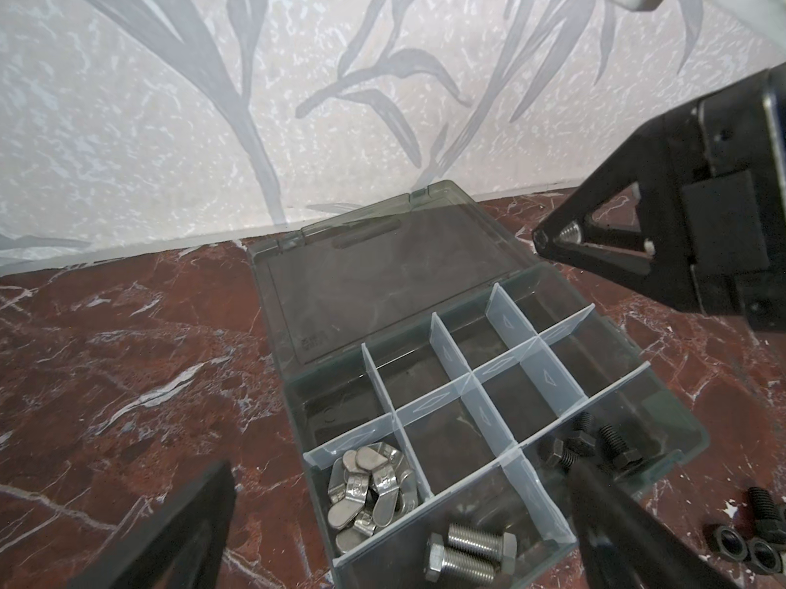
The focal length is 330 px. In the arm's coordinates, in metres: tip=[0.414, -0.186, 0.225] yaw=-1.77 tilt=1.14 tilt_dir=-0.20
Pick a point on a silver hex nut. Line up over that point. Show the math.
Silver hex nut: pixel (570, 234)
Spot straight below the gripper: (398, 542)
Gap right in the image ≈ 0.089 m
Gap up in the image ≈ 0.113 m
Image right, in the arm's axes = (cos(yaw), sin(yaw)) = (cos(-1.77), sin(-1.77)) = (-0.198, -0.980)
Image up, in the arm's axes = (-sin(yaw), cos(yaw)) = (0.980, -0.198)
Move = gap right · image right + gap up · image up = 0.089 · (-0.198, -0.980) + 0.113 · (0.980, -0.198) = (0.093, -0.110) m
Goal = tip + move = (0.414, -0.186) + (0.093, -0.110) = (0.507, -0.296) m
Distance to move = √(0.093² + (-0.110)²) = 0.144 m
Lined up before moving (within 0.02 m)? 0.144 ≥ 0.02, so no
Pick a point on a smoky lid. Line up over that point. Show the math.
Smoky lid: pixel (383, 276)
Spot straight below the gripper: (398, 542)
Gap right in the image ≈ -0.019 m
Gap up in the image ≈ 0.251 m
Image right, in the arm's axes = (cos(yaw), sin(yaw)) = (cos(-1.77), sin(-1.77)) = (-0.198, -0.980)
Image up, in the arm's axes = (-sin(yaw), cos(yaw)) = (0.980, -0.198)
Move = gap right · image right + gap up · image up = -0.019 · (-0.198, -0.980) + 0.251 · (0.980, -0.198) = (0.250, -0.031) m
Goal = tip + move = (0.414, -0.186) + (0.250, -0.031) = (0.664, -0.217) m
Distance to move = √(0.250² + (-0.031)²) = 0.252 m
Lined up before moving (within 0.02 m)? 0.252 ≥ 0.02, so no
